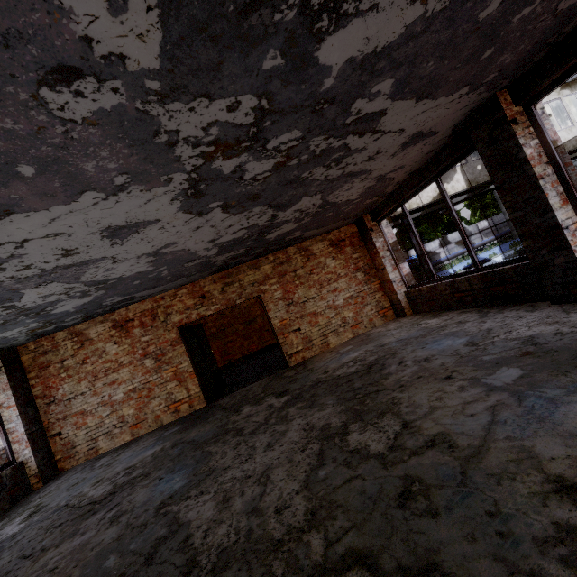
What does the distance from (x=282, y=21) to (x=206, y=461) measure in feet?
15.5

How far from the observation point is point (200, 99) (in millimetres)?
2174

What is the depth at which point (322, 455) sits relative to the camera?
292 centimetres

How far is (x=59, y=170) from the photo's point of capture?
229cm

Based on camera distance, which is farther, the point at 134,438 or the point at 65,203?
the point at 134,438

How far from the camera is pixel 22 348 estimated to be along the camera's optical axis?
708cm

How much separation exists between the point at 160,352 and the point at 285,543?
21.3ft

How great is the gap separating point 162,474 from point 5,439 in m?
4.77

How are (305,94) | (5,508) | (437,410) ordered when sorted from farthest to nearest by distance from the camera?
1. (5,508)
2. (437,410)
3. (305,94)

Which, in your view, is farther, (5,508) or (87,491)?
(5,508)

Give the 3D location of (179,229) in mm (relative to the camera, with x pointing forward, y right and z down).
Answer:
(4273, -1609, -875)

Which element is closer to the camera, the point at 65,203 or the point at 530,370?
the point at 65,203

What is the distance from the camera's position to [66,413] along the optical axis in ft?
23.1

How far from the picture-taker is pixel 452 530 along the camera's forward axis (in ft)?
5.31

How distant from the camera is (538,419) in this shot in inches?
85.9

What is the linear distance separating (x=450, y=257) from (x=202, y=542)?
128 ft

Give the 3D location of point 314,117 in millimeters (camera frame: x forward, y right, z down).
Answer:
(2957, 263, -1751)

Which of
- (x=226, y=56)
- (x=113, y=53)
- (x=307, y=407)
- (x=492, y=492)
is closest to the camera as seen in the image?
(x=113, y=53)

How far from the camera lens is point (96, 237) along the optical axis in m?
3.52

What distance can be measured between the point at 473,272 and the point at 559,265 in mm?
1818

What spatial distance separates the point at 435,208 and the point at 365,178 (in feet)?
35.7

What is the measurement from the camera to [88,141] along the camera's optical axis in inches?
84.2

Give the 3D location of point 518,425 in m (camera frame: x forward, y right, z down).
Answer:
(2.20, 1.76, 1.05)
